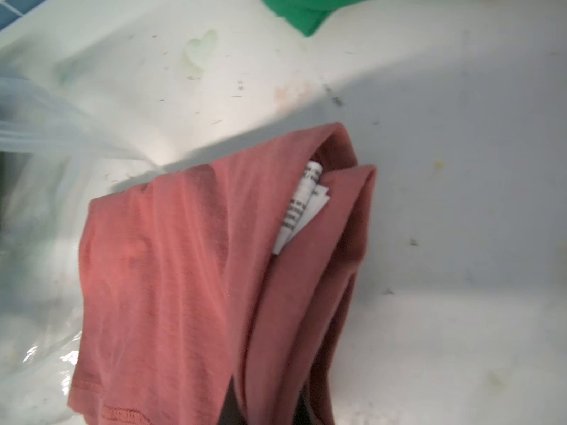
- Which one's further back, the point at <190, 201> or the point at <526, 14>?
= point at <526, 14>
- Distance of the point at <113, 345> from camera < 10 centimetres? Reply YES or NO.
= NO
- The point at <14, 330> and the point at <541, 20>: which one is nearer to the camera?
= point at <541, 20>
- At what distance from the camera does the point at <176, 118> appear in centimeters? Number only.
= 21.2
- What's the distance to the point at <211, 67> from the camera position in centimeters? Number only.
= 20.8
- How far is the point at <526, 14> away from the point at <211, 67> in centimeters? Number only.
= 21.0
